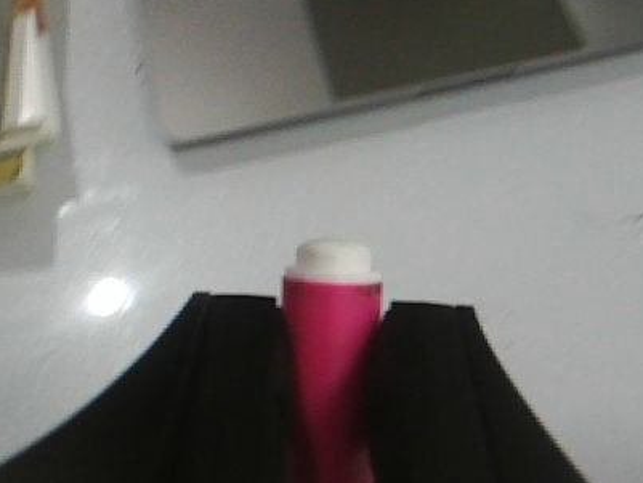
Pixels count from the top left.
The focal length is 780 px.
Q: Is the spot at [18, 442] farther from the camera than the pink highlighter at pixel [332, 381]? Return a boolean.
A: True
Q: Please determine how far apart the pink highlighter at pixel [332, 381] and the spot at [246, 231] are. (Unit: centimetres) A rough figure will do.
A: Roughly 25 centimetres.
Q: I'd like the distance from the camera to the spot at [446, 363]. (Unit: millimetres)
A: Roughly 101 millimetres.
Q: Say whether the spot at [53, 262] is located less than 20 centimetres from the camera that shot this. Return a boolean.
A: False
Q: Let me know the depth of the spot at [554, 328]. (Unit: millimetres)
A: Roughly 345 millimetres.
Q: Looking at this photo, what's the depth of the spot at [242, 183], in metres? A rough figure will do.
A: Roughly 0.37 metres.
